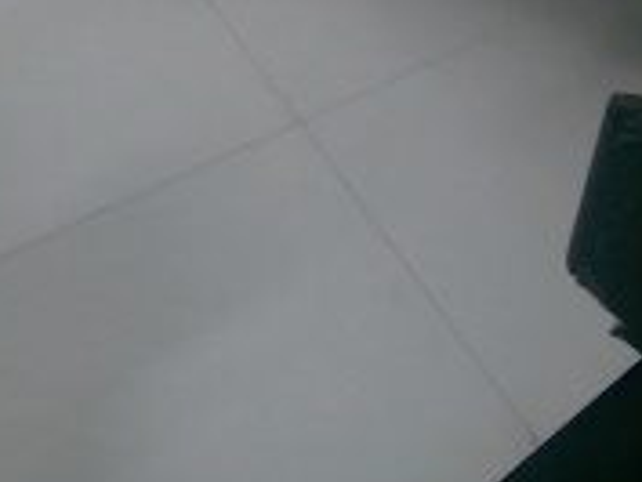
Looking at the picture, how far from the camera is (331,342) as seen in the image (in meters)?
0.210

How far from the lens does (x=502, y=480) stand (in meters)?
0.214

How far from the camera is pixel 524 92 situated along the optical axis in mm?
284

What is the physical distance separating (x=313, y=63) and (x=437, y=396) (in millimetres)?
106

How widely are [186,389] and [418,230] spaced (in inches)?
3.44

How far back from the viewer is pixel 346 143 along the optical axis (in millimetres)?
242

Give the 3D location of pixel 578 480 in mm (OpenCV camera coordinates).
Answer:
(64, 61, 223)

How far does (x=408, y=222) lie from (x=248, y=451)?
0.280 feet

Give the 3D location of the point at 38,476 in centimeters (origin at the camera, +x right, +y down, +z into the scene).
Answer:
(-6.0, 5.1, 16.3)

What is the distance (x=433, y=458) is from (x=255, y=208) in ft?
0.254

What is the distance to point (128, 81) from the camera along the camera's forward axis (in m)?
0.217

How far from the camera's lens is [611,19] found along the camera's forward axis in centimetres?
32.3

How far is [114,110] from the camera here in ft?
0.693

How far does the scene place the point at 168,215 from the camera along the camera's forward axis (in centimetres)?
20.5

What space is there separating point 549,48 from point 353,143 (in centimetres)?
9.9

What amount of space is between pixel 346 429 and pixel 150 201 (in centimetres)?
7.5

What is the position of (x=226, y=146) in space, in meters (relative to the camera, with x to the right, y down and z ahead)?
(-0.027, -0.027, 0.222)

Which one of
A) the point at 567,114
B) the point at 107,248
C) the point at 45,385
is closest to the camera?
the point at 45,385

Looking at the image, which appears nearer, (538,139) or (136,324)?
(136,324)

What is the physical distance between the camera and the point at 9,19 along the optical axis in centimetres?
20.9

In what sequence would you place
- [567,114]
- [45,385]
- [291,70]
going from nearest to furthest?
[45,385], [291,70], [567,114]
